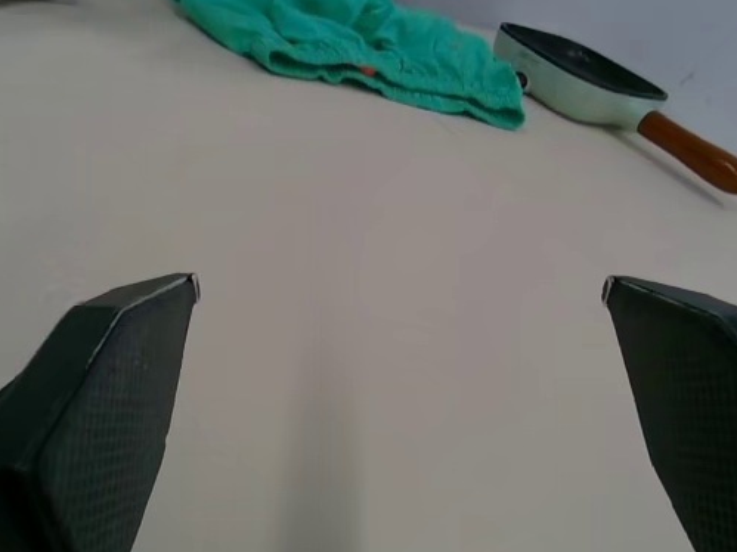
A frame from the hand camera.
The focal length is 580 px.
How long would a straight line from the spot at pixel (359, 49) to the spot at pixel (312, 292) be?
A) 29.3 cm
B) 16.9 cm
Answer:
A)
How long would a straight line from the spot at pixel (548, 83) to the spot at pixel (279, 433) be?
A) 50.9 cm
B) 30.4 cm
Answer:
A)
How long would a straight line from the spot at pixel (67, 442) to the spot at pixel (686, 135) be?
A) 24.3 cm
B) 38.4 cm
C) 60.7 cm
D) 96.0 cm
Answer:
C)
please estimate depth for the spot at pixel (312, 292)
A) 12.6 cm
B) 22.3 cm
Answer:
B)
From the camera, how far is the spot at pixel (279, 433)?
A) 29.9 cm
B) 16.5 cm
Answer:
B)
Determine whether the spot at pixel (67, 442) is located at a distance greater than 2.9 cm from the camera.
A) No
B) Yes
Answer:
B)
